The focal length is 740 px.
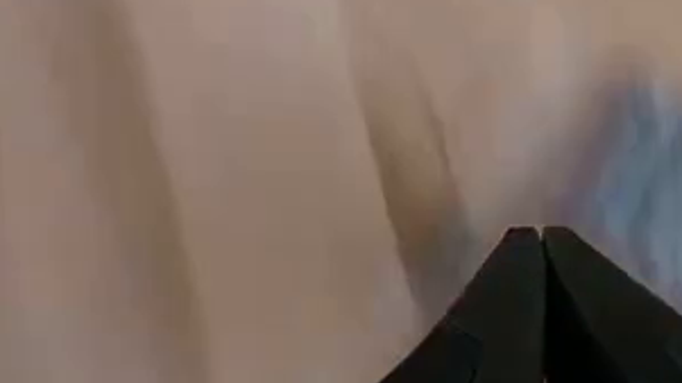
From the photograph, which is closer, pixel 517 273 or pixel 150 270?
pixel 517 273

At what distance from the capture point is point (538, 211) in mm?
163

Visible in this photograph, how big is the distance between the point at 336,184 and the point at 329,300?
25mm

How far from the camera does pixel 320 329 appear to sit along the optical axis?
0.165 metres

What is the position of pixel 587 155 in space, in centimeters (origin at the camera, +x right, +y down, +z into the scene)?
(5.7, -0.8, 16.3)

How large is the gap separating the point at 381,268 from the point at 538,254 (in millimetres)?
74

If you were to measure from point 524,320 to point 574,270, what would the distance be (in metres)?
0.016

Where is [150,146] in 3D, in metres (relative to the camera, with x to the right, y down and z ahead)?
(-0.039, -0.010, 0.164)

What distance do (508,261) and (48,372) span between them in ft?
0.374

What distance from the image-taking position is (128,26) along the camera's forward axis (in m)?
0.164

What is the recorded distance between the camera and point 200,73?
0.163 m

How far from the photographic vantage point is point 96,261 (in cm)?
16.6

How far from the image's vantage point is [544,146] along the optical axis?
0.163m

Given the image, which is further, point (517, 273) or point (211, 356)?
point (211, 356)

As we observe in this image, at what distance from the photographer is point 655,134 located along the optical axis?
163 mm

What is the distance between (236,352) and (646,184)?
0.099 m

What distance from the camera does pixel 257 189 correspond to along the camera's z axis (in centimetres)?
16.4

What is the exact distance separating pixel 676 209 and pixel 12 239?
0.474ft

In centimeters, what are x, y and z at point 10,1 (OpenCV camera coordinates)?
(-6.7, -4.0, 16.4)

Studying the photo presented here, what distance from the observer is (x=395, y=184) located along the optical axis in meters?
0.163
